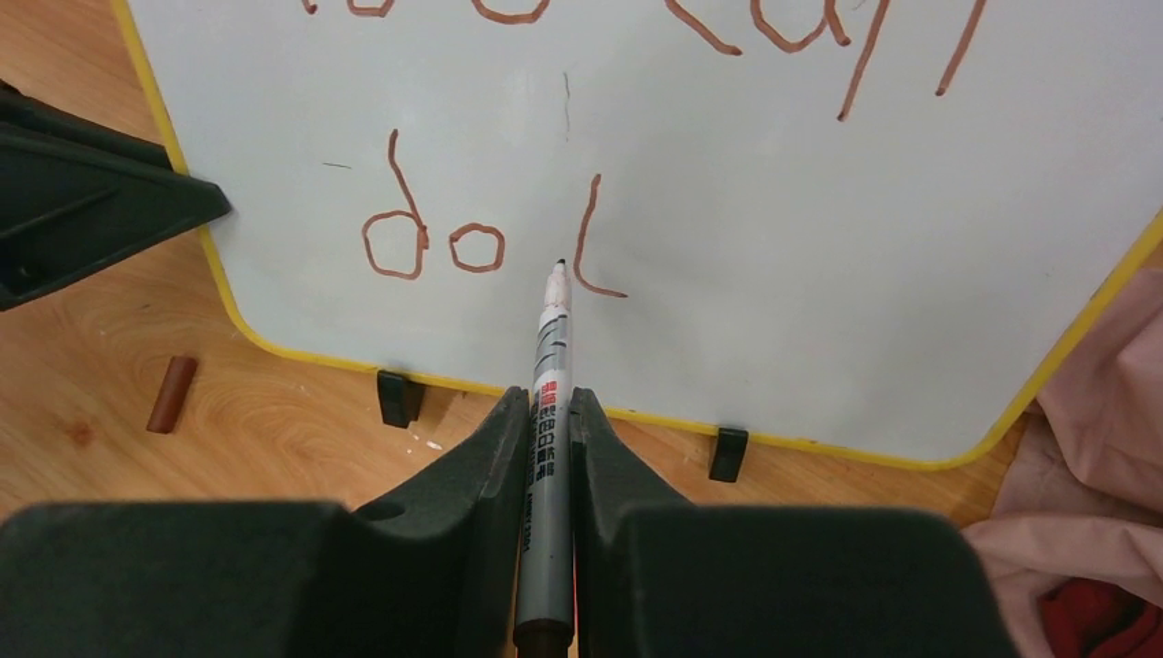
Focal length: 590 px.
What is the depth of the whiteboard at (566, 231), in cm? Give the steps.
True size ~ 34.3 cm
Opposite edges: (211, 231), (1144, 231)
Apparent size = 1144 - 211 = 933 px
Distance from the camera = focal length * true size / apparent size = 590 * 34.3 / 933 = 21.7 cm
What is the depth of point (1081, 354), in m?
0.246
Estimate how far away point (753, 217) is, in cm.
20.5
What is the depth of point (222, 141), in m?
0.226
